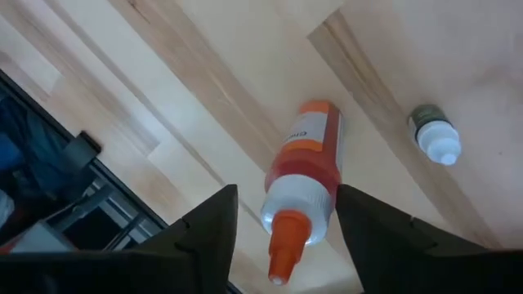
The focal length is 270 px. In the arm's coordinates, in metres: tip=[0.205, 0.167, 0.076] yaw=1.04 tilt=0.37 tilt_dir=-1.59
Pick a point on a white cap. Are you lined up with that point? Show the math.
White cap: pixel (432, 135)
Going straight down, the gripper lands at: (287, 193)
Gap right in the image ≈ 0.061 m
Gap up in the image ≈ 0.009 m
Image right, in the arm's axes = (cos(yaw), sin(yaw)) = (cos(1.04), sin(1.04)) = (0.506, 0.862)
Image up, in the arm's axes = (-sin(yaw), cos(yaw)) = (-0.862, 0.506)
Move = gap right * image right + gap up * image up = 0.061 * (0.506, 0.862) + 0.009 * (-0.862, 0.506) = (0.023, 0.057) m
New position = tip + move = (0.205, 0.167) + (0.023, 0.057) = (0.228, 0.224) m
Distance to move = sqrt(0.023^2 + 0.057^2) = 0.061 m
Lined up (within 0.02 m)? 0.061 >= 0.02, so no
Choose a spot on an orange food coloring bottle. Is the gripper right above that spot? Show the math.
Orange food coloring bottle: pixel (304, 176)
Going straight down, the gripper lands at: (287, 193)
Gap right in the image ≈ 0.007 m
Gap up in the image ≈ 0.012 m
Image right, in the arm's axes = (cos(yaw), sin(yaw)) = (cos(1.04), sin(1.04)) = (0.506, 0.862)
Image up, in the arm's axes = (-sin(yaw), cos(yaw)) = (-0.862, 0.506)
Move = gap right * image right + gap up * image up = 0.007 * (0.506, 0.862) + 0.012 * (-0.862, 0.506) = (-0.007, 0.012) m
New position = tip + move = (0.205, 0.167) + (-0.007, 0.012) = (0.198, 0.179) m
Distance to move = sqrt((-0.007)^2 + 0.012^2) = 0.014 m
Lined up (within 0.02 m)? 0.014 < 0.02, so yes
